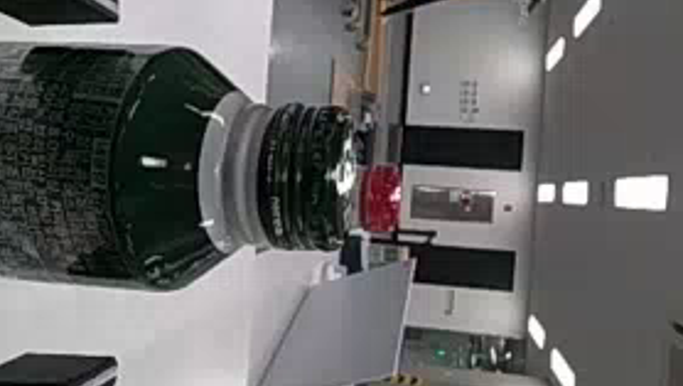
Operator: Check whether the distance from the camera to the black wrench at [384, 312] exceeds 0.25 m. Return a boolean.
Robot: I can't answer that: there isn't a black wrench in the photo.
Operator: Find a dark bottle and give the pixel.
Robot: [72, 161]
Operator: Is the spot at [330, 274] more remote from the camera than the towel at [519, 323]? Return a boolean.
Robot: I can't spot any towel.
